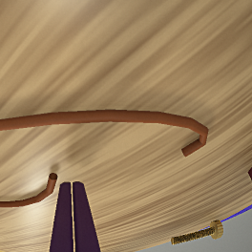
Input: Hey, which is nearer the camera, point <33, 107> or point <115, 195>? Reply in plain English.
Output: Point <33, 107> is in front.
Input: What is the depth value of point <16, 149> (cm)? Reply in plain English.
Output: About 8.9 centimetres from the camera.
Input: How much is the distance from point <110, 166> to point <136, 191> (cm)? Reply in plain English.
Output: roughly 3.7 centimetres
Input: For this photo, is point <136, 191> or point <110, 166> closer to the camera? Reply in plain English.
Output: The nearer one is point <110, 166>.
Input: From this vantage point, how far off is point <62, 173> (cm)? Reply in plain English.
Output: The camera is 10.8 centimetres from point <62, 173>.
